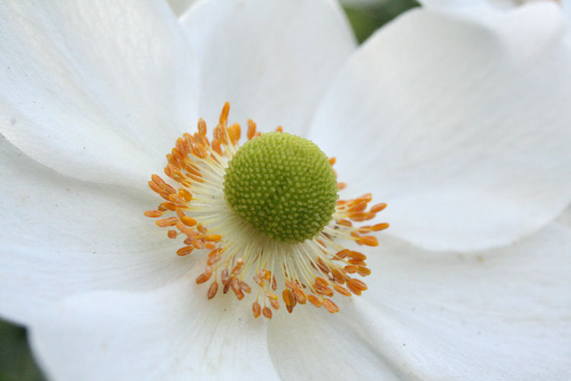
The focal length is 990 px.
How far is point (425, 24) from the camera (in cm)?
9.0
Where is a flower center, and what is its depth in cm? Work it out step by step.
Position in the image: (263, 217)
Opposite edges: (167, 158), (366, 286)
Span in the image = √((366 - 167)² + (286 - 158)²) = 237 px
Real span ≈ 1.9 cm
Distance = focal length × real span / span in the image = 990 × 1.9 / 237 = 7.9 cm
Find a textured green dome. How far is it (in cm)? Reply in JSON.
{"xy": [282, 186], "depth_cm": 7.7}
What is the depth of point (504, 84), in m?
0.09
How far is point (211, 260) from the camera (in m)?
0.07
